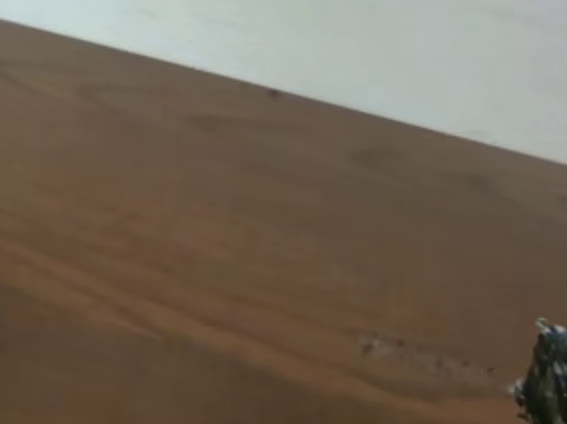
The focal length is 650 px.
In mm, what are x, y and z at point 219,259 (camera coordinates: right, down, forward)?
(-40, 28, 396)

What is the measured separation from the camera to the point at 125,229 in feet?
1.303

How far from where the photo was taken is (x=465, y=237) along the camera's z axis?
0.481 m

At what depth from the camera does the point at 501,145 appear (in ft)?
2.038

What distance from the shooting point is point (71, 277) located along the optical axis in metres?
0.351

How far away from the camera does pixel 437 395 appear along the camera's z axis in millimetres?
349

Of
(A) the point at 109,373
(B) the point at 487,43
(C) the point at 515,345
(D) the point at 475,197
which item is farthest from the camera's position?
(B) the point at 487,43

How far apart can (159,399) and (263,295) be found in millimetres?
98

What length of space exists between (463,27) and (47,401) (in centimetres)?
45.5

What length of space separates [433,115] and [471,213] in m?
0.138

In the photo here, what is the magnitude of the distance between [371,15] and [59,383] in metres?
0.418

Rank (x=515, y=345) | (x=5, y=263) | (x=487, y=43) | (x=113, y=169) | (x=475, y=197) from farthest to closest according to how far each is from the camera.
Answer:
(x=487, y=43), (x=475, y=197), (x=113, y=169), (x=515, y=345), (x=5, y=263)

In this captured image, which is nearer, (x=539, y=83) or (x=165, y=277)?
(x=165, y=277)

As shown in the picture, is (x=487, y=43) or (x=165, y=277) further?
(x=487, y=43)

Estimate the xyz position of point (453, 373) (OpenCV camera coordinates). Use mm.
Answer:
(88, 84, 365)

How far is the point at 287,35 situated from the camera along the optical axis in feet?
1.949

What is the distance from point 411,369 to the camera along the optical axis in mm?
359

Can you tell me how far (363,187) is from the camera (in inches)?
20.00

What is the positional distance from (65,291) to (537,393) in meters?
0.286

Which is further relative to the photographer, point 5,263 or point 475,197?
point 475,197

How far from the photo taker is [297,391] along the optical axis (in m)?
0.327

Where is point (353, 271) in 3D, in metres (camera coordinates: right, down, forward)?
(0.041, 0.036, 0.416)

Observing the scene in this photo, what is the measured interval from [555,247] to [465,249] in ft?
0.249
